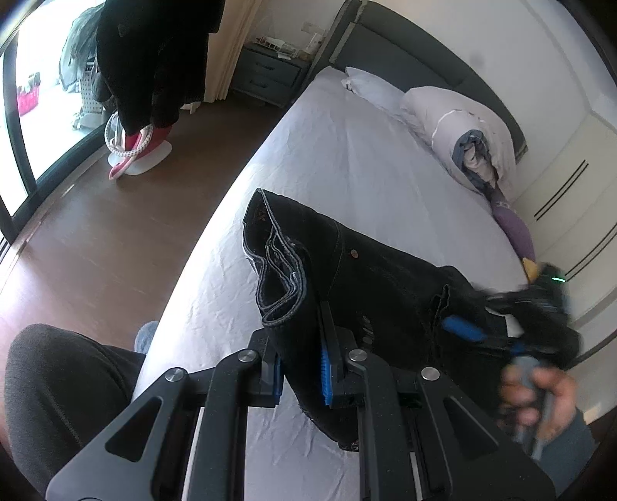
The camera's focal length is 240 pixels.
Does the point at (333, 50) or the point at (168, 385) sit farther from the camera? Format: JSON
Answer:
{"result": "point at (333, 50)"}
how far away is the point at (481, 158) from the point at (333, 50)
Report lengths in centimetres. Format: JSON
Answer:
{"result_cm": 131.7}
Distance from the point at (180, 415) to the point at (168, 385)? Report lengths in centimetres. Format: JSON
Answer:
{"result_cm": 1.2}
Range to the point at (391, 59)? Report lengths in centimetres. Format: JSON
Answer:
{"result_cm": 126.9}
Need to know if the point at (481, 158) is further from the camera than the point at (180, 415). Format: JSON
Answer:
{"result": true}
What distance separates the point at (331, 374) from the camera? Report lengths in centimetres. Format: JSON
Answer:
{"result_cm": 7.5}
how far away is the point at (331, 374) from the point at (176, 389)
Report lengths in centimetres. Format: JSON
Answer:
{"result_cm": 5.3}
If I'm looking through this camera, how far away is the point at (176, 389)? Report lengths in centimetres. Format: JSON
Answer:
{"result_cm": 6.0}
